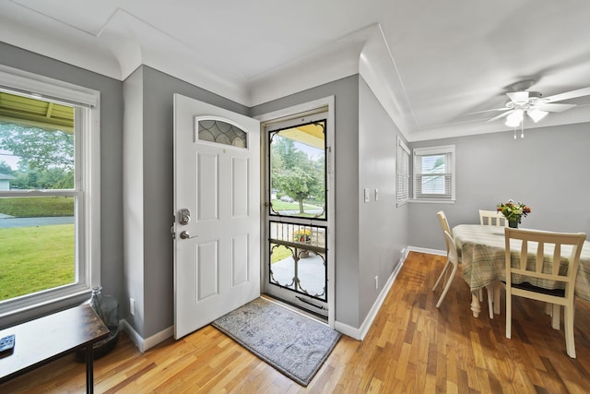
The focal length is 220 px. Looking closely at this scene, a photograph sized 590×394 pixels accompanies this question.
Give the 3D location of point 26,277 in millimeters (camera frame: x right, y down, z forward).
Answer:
(-1980, 591, 1622)

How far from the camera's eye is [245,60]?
6.51ft

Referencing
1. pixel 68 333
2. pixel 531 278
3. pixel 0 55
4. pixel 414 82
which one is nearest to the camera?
pixel 68 333

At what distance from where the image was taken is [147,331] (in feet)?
5.71

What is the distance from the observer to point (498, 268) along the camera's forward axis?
2078mm

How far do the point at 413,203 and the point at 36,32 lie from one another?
5311 mm

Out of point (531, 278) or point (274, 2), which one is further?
point (531, 278)

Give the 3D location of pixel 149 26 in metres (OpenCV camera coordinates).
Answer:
(-1.03, -1.21, 1.56)

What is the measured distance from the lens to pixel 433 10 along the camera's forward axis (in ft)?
4.62

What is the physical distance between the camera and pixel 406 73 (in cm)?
220

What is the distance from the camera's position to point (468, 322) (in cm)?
215

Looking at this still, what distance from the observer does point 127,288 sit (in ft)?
6.27

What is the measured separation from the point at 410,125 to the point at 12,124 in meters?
4.77

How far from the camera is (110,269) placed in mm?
1894

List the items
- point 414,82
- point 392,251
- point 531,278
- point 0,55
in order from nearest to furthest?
point 0,55 → point 531,278 → point 414,82 → point 392,251

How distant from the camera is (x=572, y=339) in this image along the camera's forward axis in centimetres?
170

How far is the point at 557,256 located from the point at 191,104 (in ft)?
10.5

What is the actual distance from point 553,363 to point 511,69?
249cm

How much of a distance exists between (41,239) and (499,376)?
11.4ft

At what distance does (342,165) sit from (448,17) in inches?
47.2

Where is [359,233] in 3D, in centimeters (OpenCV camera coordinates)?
(55, 31, 188)

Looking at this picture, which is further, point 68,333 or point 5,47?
point 5,47

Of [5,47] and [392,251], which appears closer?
[5,47]
